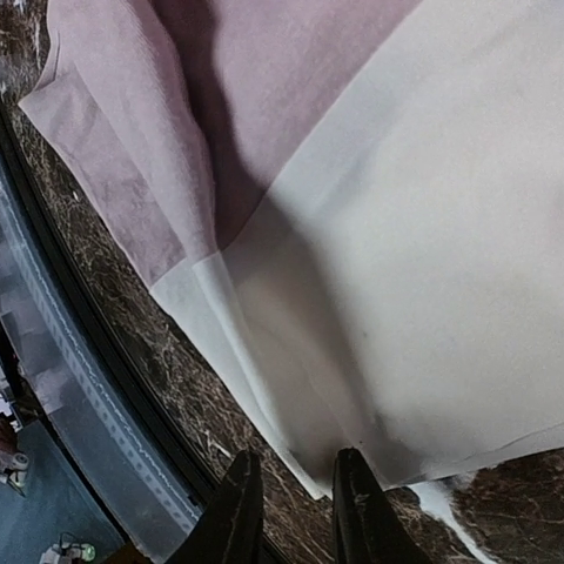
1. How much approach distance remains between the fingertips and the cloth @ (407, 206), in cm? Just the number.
0.7
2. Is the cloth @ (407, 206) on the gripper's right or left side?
right
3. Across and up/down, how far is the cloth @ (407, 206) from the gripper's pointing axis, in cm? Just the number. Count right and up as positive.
2.0, 6.9
